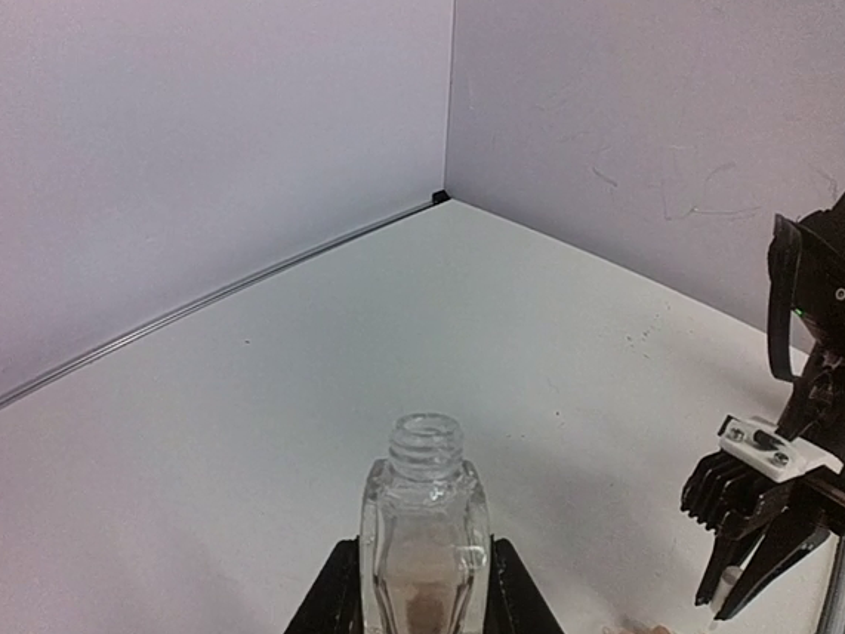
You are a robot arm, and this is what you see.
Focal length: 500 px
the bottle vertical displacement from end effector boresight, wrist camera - 13 mm up
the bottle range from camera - 86 mm
